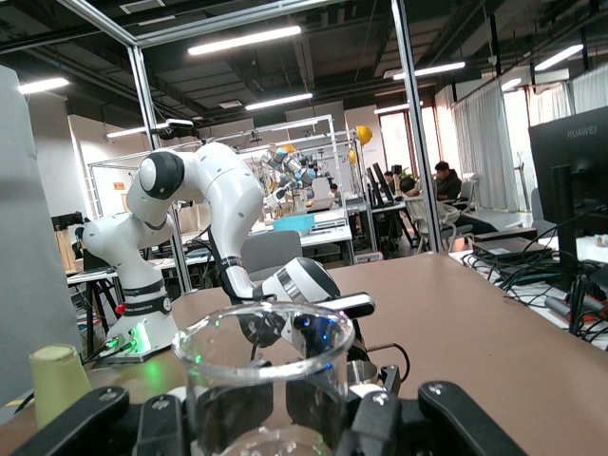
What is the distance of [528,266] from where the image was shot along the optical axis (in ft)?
3.392

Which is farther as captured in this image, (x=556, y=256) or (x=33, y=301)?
(x=33, y=301)

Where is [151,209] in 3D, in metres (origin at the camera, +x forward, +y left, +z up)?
(0.904, 0.381, 0.049)

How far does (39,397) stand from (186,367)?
1.567 ft

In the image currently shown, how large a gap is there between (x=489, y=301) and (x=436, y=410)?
992mm

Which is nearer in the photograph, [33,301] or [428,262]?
[428,262]

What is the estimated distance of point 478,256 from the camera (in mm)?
1339

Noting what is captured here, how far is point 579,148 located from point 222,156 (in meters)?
0.898

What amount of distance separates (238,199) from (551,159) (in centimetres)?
93.3

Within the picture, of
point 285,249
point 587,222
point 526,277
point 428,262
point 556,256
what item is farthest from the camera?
point 285,249

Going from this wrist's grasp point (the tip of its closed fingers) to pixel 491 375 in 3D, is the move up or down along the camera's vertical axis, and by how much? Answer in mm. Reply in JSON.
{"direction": "down", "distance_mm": 197}

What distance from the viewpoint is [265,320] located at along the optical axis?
13.8cm

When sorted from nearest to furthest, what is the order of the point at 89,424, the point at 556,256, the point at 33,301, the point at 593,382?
1. the point at 89,424
2. the point at 593,382
3. the point at 556,256
4. the point at 33,301

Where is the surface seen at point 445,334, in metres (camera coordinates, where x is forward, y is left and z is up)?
(0.826, -0.314, -0.238)

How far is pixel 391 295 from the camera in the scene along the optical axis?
3.760 ft

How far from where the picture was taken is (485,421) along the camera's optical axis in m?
0.088

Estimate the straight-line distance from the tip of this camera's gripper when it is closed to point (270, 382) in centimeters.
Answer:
7.3

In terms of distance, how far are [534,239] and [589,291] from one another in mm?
585

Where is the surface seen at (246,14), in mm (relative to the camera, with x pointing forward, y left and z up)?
(1531, 250, 901)

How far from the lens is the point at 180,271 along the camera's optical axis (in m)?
1.683

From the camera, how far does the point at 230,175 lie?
724 mm

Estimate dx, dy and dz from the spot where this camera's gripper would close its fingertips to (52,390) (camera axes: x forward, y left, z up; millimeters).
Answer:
(277, 296, -136)

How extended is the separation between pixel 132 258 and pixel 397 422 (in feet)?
3.280

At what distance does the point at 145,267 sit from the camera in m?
1.004

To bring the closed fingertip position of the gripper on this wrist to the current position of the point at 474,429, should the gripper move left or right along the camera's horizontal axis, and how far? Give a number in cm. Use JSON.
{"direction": "right", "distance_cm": 5.0}

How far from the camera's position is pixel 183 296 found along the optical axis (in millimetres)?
1634

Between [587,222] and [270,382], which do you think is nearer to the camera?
[270,382]
